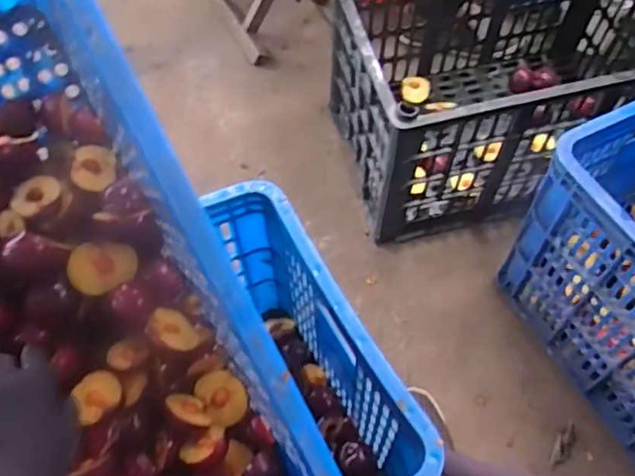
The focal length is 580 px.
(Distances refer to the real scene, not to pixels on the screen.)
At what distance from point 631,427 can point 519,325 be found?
7.79 inches

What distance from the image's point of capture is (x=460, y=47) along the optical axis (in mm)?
1094

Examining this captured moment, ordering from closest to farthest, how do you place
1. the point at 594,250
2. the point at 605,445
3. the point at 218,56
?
1. the point at 594,250
2. the point at 605,445
3. the point at 218,56

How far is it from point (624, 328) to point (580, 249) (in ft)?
0.356

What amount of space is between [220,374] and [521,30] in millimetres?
873

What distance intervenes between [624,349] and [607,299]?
72 millimetres

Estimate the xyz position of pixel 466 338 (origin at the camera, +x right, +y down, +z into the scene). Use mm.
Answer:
(229, 156, 900)

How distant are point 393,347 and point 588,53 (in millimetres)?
651

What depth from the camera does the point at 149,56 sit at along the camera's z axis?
1222mm

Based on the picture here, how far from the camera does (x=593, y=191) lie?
64.8cm

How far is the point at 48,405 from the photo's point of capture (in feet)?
1.427

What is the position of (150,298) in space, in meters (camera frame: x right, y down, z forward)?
(-0.157, 0.057, 0.536)

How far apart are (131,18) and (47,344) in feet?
3.163

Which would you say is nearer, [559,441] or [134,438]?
[134,438]

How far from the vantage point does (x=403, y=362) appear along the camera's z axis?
0.896 metres

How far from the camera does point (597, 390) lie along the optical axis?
813 mm

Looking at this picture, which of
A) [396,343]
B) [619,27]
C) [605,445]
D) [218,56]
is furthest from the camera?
[218,56]

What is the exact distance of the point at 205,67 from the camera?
3.880ft

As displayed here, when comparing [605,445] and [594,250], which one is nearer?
[594,250]

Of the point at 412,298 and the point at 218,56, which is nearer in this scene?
the point at 412,298

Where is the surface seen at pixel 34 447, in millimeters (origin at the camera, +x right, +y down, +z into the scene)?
(-209, 154, 411)

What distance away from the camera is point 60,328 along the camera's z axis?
53.5 cm

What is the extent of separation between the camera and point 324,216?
1026 millimetres
